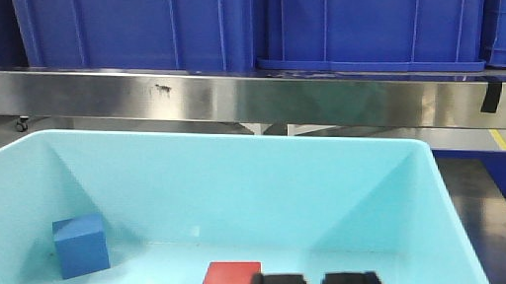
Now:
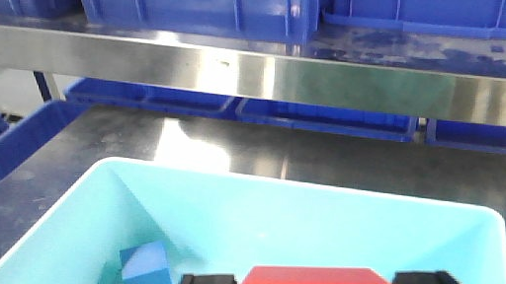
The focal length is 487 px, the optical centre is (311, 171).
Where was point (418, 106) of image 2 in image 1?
[349, 113]
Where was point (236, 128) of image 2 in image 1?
hidden
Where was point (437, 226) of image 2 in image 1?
[370, 165]
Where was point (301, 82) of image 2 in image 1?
[240, 100]
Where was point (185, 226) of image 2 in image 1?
[123, 201]
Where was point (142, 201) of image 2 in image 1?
[79, 177]
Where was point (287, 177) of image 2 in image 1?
hidden
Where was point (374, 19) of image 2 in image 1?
[304, 61]
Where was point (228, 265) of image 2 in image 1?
[169, 242]
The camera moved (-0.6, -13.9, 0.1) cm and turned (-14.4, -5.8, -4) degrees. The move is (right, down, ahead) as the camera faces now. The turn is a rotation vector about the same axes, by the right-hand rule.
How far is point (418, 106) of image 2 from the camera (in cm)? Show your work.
Same point in image 1: (349, 113)
Lens distortion: small
With the camera's turn undone = (349, 113) rotated by (14.4, 5.8, 4) degrees = (412, -15)
Parallax in y = -15 - 106 = -121 px
Pixels from centre = -15 - 171 = -186 px
Depth = (focal length * move down - pixels from centre * move ahead) / parallax = (487 * (-13.9) - (-186) * 0.1) / (-121) = (-6769.3 - (-18.6)) / (-121) = -6750.7 / (-121) = 55.8 cm
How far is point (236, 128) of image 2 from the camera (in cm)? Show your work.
Same point in image 1: hidden, so can't triangulate
Estimated depth ≈ 63.1 cm
